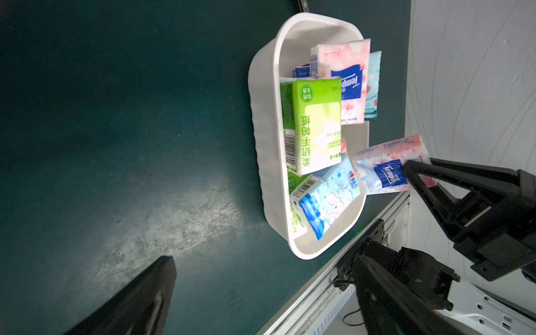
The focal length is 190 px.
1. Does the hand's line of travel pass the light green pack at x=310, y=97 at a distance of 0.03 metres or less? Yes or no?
no
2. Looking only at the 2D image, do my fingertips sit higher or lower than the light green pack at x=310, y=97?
lower
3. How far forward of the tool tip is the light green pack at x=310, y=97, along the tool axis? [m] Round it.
0.09 metres
